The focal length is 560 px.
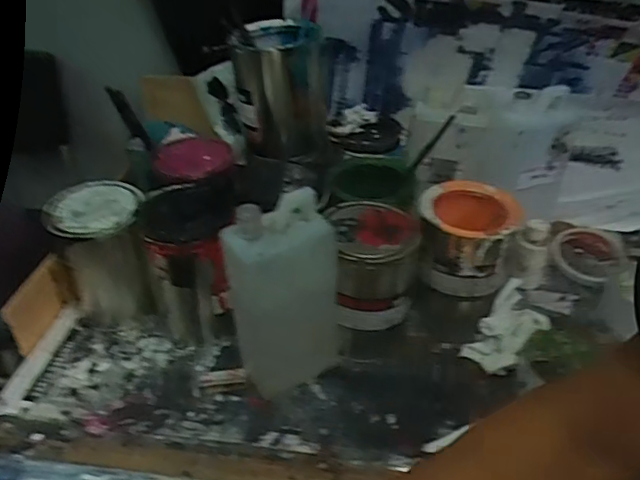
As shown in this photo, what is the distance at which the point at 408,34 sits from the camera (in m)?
0.698

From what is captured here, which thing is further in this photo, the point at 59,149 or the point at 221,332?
the point at 59,149

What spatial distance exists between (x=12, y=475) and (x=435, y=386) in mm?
413

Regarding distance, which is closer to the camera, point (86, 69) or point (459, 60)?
point (459, 60)

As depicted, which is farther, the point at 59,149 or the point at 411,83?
the point at 59,149

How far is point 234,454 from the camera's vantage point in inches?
21.53

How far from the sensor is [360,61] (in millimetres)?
749

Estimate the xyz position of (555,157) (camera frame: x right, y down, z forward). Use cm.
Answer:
(29.9, -10.5, 71.0)

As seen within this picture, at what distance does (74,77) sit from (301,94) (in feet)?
1.676

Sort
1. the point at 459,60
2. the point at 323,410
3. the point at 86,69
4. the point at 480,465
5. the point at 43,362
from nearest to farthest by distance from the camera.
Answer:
the point at 480,465 < the point at 323,410 < the point at 43,362 < the point at 459,60 < the point at 86,69

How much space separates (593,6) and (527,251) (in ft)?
0.938

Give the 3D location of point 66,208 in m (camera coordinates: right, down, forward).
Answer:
(-0.278, -0.035, 0.614)

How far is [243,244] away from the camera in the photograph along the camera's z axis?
485 millimetres

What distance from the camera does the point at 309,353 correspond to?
0.628 meters

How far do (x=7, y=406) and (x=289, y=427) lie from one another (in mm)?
302

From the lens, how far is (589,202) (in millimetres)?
804

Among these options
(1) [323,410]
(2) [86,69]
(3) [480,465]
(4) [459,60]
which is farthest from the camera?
(2) [86,69]

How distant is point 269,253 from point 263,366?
18.3 cm

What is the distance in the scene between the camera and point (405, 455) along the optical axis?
21.16 inches

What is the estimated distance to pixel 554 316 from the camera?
2.248 ft

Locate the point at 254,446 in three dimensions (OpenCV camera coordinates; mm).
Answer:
(-64, 204, 553)

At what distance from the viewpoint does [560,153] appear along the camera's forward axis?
71.1 cm

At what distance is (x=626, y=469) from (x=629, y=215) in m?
0.589
